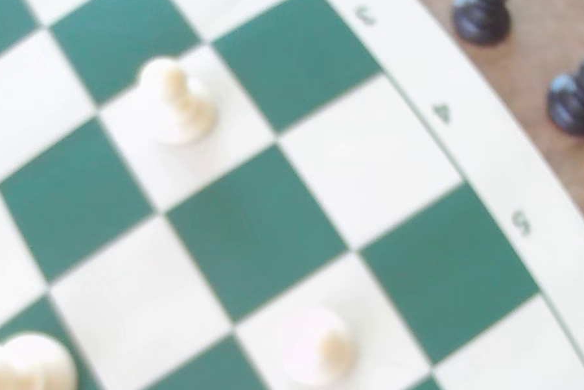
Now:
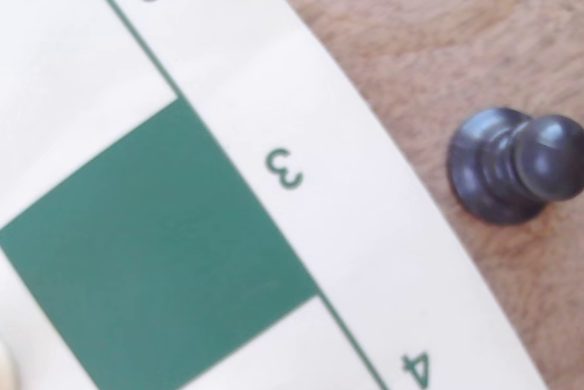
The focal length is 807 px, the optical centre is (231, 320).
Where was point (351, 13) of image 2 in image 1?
out of view
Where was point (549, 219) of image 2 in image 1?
[511, 45]
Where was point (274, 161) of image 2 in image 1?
[361, 12]
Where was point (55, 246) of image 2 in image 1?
[244, 48]
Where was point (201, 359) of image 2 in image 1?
[323, 103]
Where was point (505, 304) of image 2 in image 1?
[490, 86]
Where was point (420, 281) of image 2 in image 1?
[441, 70]
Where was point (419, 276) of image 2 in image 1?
[440, 67]
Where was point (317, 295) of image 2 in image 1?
[385, 74]
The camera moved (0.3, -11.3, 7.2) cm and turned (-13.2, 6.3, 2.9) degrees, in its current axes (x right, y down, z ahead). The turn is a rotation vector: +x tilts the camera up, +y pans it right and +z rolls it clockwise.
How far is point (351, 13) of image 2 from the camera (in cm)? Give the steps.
Match in image 1: out of view, so can't triangulate
Depth by eye ≈ 11.6 cm
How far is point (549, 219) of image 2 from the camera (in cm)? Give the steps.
Match in image 1: (511, 45)
Lens distortion: too large to triangulate
Depth by eye ≈ 11.9 cm
